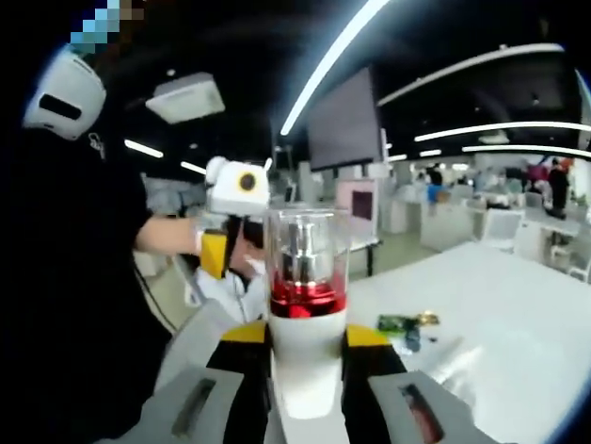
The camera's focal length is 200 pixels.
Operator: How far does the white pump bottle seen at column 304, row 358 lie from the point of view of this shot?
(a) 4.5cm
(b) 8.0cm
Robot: (b) 8.0cm
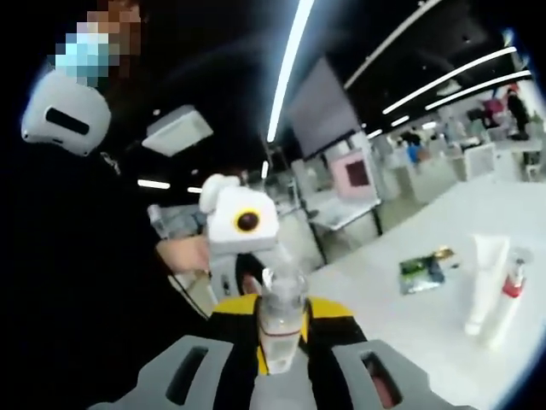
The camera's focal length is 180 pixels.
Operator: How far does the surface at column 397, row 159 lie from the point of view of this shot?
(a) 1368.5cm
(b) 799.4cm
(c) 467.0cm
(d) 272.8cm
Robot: (d) 272.8cm
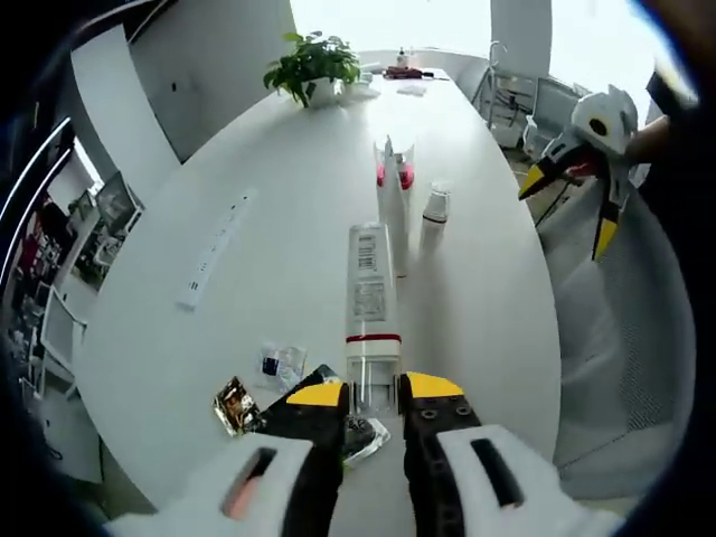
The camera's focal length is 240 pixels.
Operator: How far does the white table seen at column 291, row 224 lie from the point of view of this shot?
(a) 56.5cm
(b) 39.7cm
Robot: (b) 39.7cm
